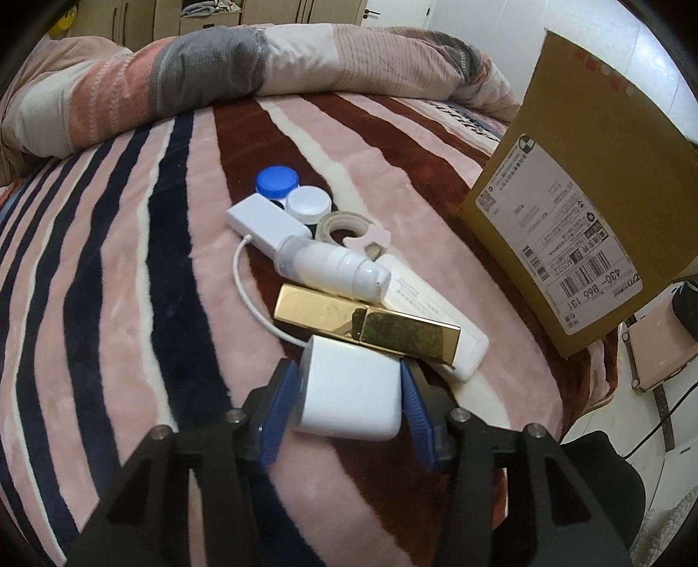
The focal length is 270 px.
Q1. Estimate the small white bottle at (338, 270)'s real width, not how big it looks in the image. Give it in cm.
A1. 2.3 cm

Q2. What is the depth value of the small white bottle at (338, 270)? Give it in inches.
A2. 5.0 in

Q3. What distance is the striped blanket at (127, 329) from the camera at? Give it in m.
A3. 0.110 m

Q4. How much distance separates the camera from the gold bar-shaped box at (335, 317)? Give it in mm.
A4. 125 mm

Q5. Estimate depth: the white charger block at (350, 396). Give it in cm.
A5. 10.0 cm

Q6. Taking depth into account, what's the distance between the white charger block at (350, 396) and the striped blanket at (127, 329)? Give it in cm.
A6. 12.5 cm

